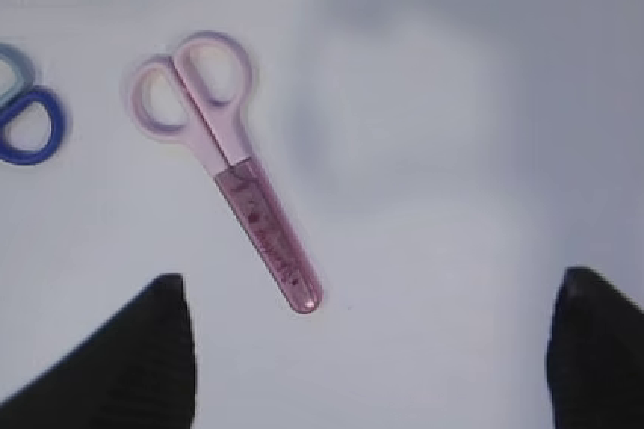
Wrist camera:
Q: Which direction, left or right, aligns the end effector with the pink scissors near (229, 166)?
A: Left.
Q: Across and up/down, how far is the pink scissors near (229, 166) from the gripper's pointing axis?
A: Left 5.4 centimetres, down 6.5 centimetres.
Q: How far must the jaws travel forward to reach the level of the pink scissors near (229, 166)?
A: About 17.5 centimetres.
